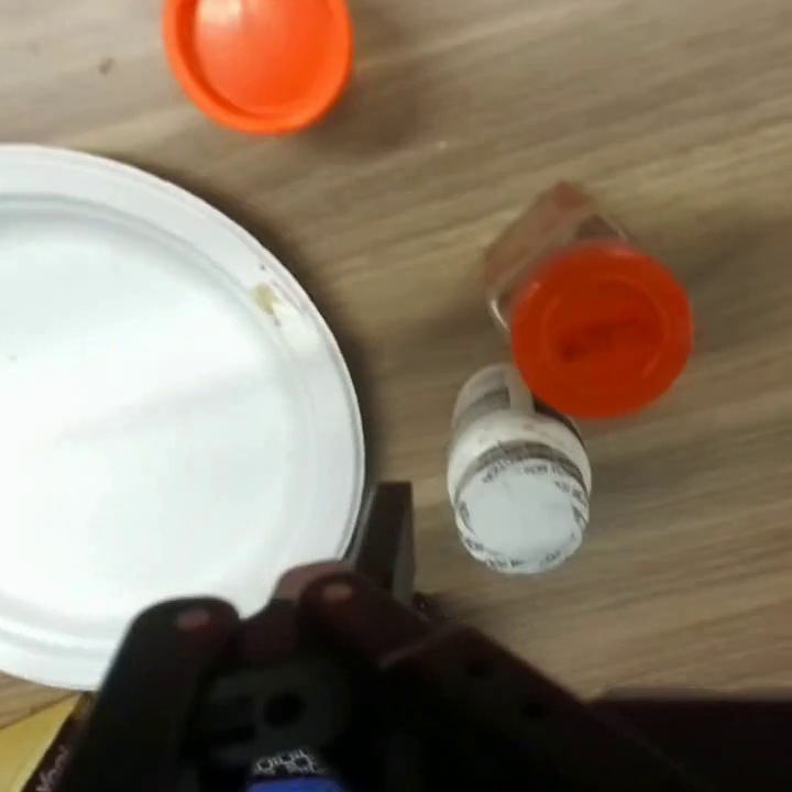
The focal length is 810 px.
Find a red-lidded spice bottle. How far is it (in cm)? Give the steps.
Location: (590, 304)
Edge pixels: (521, 374), (643, 252)
Size in pixels = sqrt((643 - 521)^2 + (374 - 252)^2) = 173 px
Actual size: about 4.0 cm
Depth = focal length * actual size / size in pixels = 810 * 4.0 / 173 = 18.7 cm
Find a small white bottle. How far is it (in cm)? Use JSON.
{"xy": [516, 463], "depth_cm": 22.9}
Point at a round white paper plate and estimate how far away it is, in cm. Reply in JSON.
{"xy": [66, 430], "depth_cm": 31.4}
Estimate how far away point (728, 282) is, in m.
0.297
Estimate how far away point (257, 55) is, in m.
0.221
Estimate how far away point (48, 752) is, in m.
0.328
